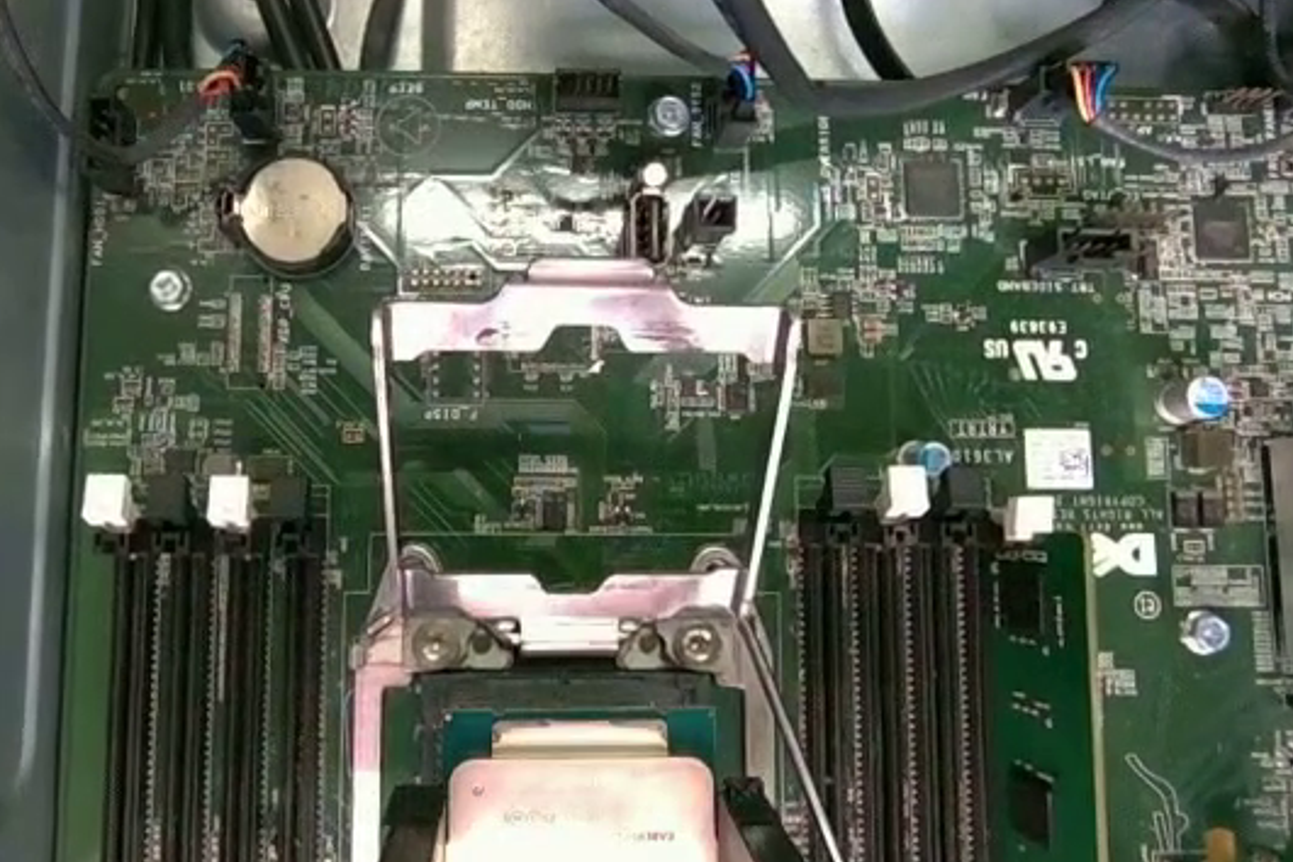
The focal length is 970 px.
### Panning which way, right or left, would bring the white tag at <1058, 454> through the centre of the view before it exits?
right

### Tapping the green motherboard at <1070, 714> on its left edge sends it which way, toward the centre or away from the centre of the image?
away from the centre

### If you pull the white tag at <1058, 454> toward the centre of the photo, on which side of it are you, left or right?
left

